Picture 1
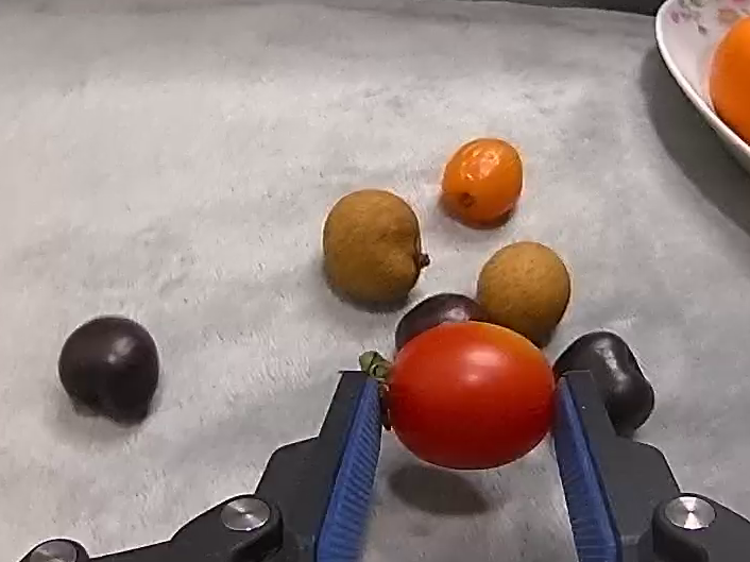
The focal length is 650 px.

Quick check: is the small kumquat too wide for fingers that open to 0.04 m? no
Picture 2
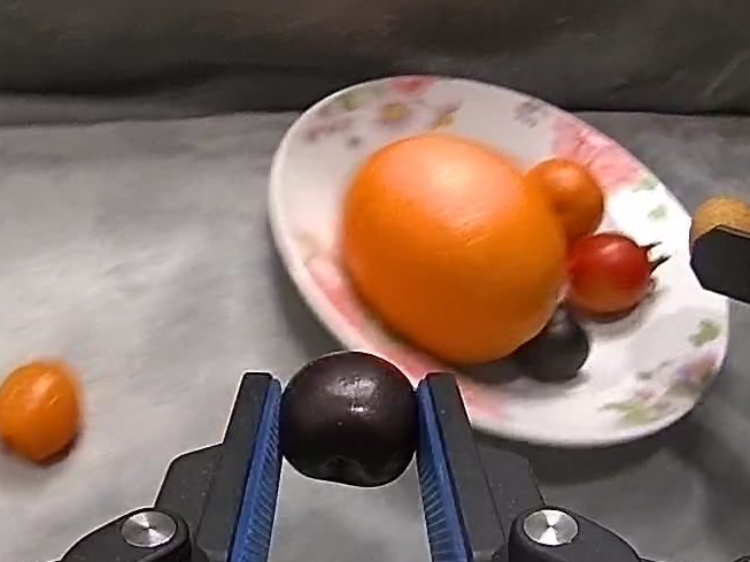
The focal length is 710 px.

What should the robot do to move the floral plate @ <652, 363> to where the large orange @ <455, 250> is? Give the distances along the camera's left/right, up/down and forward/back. 0.077 m to the left, 0.043 m up, 0.035 m back
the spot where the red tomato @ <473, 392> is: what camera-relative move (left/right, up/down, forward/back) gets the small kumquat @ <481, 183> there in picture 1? 0.003 m to the left, 0.042 m down, 0.078 m back
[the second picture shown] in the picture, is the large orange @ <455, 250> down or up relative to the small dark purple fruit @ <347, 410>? up
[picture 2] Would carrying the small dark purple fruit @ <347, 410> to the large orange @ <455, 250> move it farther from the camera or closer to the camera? farther
